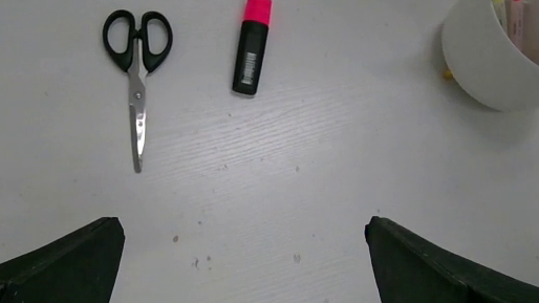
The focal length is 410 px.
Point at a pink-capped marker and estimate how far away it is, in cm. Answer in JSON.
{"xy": [259, 4], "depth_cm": 40.8}
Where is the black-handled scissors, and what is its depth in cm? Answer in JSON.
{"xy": [126, 62], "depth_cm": 37.6}
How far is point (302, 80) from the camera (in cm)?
41.5
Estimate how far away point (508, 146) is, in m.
0.443
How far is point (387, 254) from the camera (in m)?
0.130
